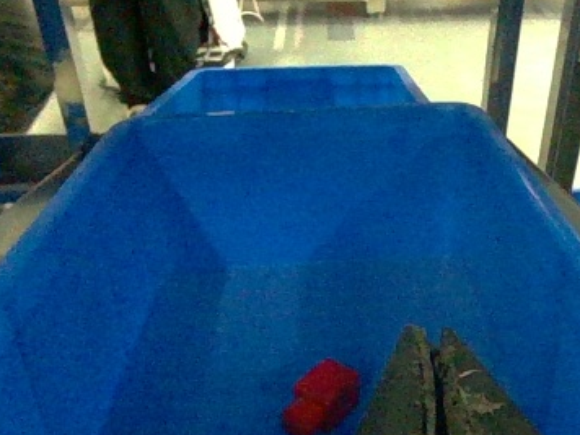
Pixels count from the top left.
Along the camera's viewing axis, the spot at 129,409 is 49.7 centimeters out.
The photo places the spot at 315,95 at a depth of 104.0 centimeters.
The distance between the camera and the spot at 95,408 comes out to 45.4 centimeters.
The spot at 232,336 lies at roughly 57.9 centimeters from the camera.
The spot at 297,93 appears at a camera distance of 104.2 centimeters.
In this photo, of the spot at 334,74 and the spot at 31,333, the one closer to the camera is the spot at 31,333.
